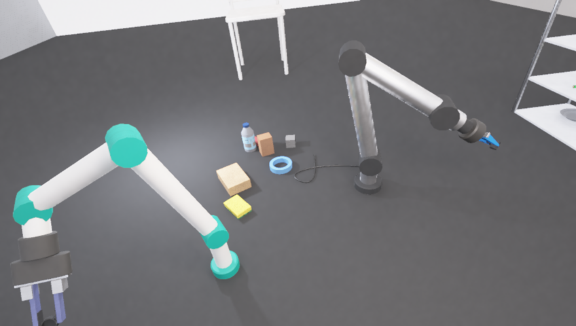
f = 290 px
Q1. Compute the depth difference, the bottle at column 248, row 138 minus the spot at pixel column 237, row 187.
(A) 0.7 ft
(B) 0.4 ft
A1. A

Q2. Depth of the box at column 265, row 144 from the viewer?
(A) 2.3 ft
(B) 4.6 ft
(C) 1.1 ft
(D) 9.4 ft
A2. B

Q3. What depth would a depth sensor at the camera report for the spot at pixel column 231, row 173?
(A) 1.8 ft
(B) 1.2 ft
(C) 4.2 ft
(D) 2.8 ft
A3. C

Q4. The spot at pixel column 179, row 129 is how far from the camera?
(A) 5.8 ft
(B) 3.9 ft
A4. A

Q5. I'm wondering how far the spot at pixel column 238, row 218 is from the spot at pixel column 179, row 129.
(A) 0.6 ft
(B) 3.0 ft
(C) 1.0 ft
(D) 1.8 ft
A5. B

